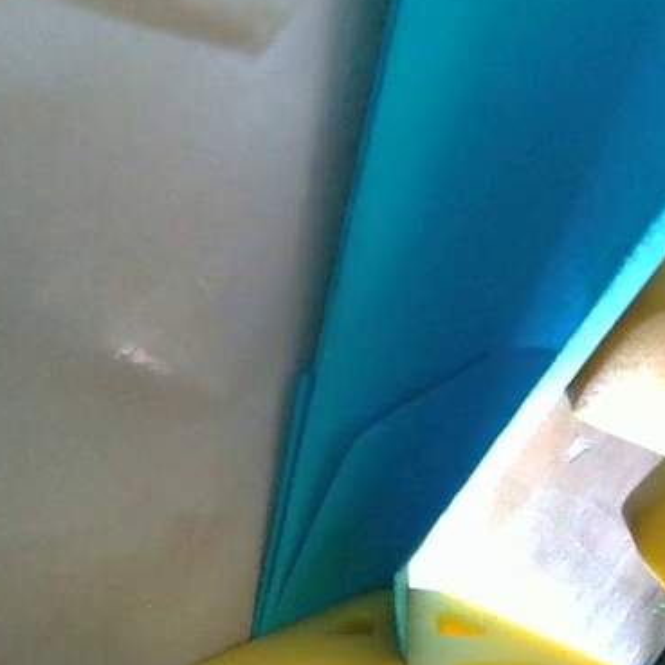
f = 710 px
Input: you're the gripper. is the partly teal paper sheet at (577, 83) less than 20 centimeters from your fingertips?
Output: Yes
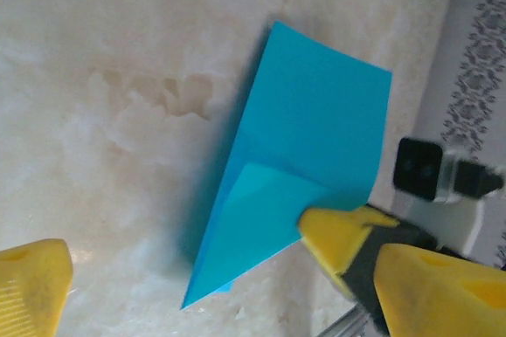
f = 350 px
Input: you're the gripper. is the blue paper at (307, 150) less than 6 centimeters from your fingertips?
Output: No
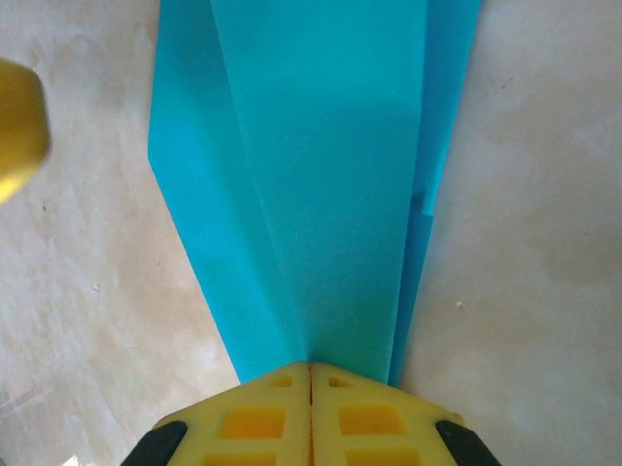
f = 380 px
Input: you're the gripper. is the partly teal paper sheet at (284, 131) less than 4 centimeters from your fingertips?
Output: No
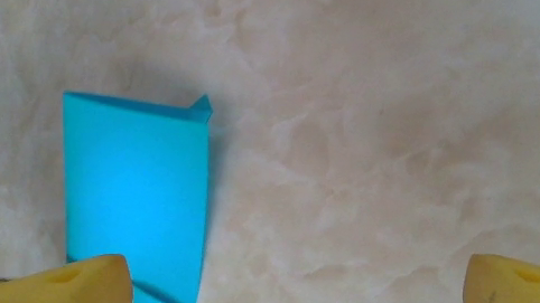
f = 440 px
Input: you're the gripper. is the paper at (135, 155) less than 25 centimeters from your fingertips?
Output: Yes
